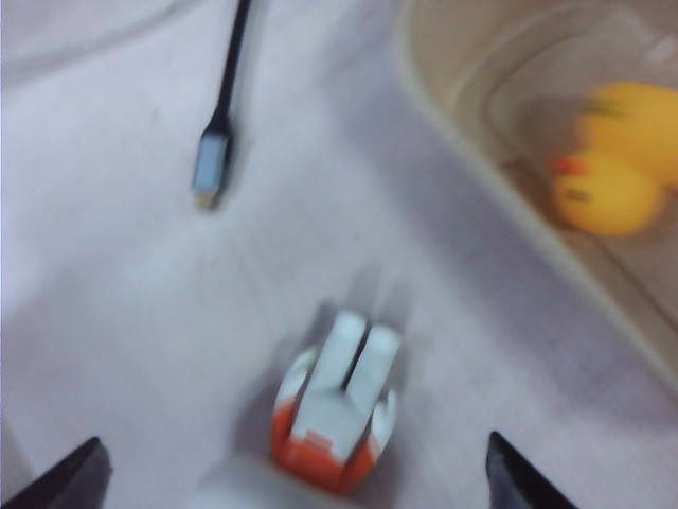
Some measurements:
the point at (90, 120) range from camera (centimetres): 19
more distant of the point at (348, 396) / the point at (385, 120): point at (385, 120)
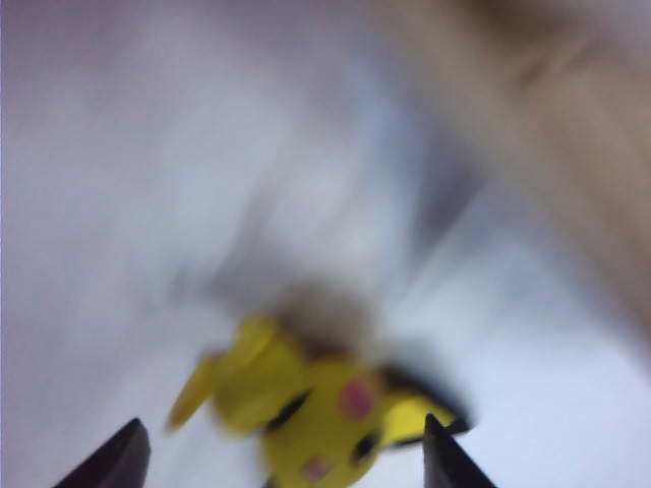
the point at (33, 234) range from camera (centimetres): 11
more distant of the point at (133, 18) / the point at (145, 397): point at (145, 397)
